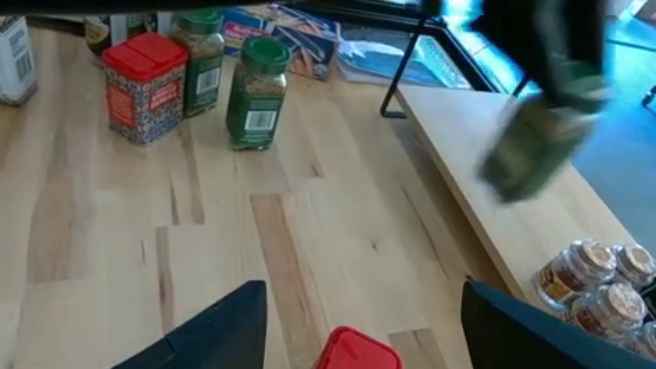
> If I'm looking through this camera, how far away is the cork-topped jar located at x=580, y=269? Spell it out.
fourteen inches
> Quick check: how far is the green-lidded spice jar located at x=258, y=74 from the cork-topped jar located at x=580, y=269? Spell it out.
thirteen inches
> To grasp the green-lidded spice jar located at x=258, y=74, what opening width is needed? Spell it out.
two inches
> Compute the depth of the green-lidded spice jar located at x=258, y=74 in camera coordinates. Spell it out.
sixteen inches
> How long do you think the green-lidded spice jar located at x=258, y=74 is? Spell it out.
four inches
